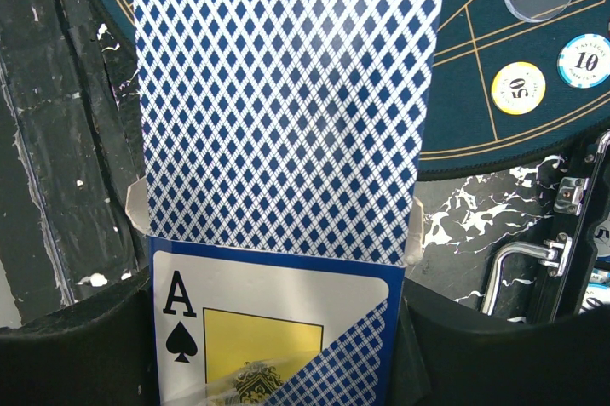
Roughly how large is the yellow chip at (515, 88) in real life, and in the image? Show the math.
Actual span ≈ 4.1 cm
Opposite edges: (491, 88), (544, 88)
Span in the image = 544 - 491 = 53 px
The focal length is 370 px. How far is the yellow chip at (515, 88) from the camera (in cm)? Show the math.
Depth = focal length * actual span / span in the image = 370 * 4.1 / 53 = 28.6 cm
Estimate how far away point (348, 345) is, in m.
0.086
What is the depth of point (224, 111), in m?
0.080
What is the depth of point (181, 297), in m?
0.094
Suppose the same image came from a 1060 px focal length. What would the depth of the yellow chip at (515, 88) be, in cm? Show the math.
Depth = focal length * actual span / span in the image = 1060 * 4.1 / 53 = 82.0 cm
